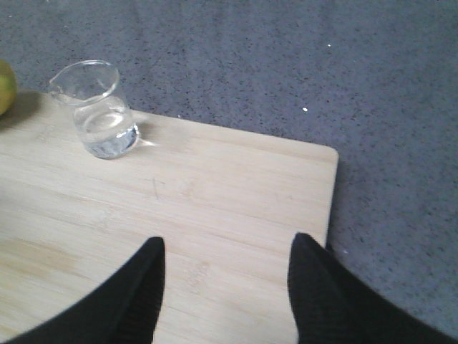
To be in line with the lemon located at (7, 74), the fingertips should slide 18.7 cm left.
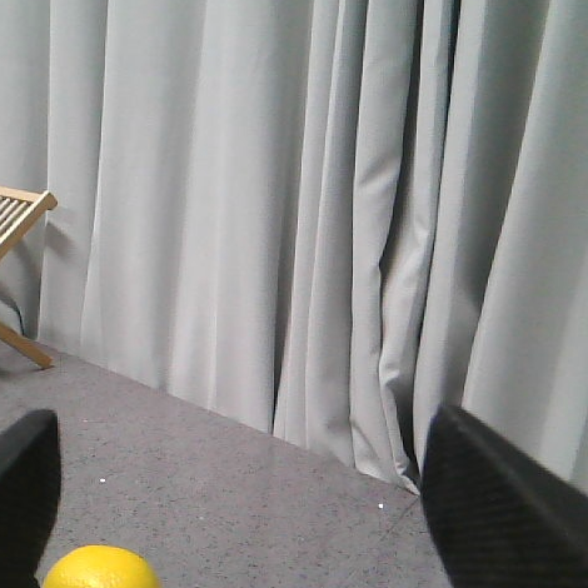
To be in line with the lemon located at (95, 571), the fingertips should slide 10.4 cm left.
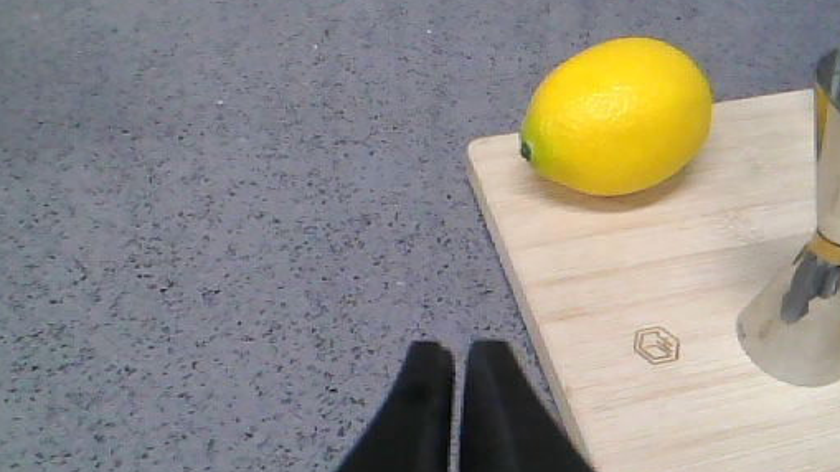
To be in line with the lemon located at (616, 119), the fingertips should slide 6.7 cm right.
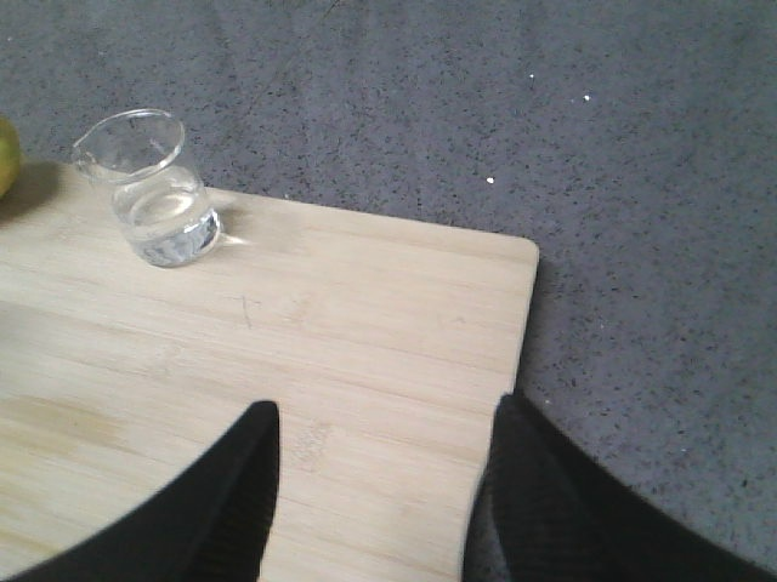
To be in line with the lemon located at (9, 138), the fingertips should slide 20.0 cm left.
